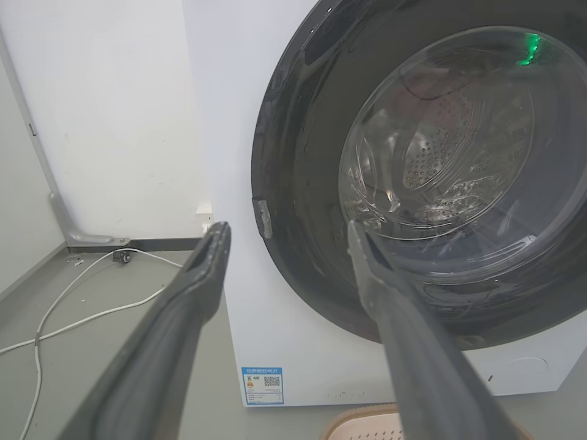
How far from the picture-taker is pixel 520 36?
10.60 inches

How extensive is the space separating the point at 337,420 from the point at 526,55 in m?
0.50

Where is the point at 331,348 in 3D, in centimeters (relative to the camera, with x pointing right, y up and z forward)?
(6.1, -20.6, 48.3)

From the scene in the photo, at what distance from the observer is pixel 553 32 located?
25.9cm

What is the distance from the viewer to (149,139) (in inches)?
36.89

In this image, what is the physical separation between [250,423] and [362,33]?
652mm

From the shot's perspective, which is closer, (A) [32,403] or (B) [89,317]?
(A) [32,403]

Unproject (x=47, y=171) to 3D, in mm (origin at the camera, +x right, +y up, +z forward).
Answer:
(-816, 161, 975)

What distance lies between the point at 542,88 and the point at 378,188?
20.9cm

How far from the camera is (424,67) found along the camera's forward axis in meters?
0.30

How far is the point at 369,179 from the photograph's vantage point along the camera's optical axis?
374 mm

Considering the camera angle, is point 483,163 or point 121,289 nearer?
point 483,163

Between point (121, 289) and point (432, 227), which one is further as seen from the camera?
point (121, 289)

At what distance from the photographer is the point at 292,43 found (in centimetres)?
25.6

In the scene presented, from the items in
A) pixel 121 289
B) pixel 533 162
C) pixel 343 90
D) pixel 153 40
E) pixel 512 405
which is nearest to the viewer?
pixel 343 90

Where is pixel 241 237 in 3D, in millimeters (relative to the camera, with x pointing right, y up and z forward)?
(-65, -22, 374)

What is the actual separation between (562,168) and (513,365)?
37.3 cm

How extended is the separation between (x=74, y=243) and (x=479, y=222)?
1.26 meters

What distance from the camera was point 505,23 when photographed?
0.848 ft

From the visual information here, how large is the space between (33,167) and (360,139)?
3.552ft

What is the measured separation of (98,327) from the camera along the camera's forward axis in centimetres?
82.8

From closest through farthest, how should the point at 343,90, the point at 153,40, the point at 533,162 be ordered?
the point at 343,90, the point at 533,162, the point at 153,40

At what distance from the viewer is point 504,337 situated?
1.292 feet
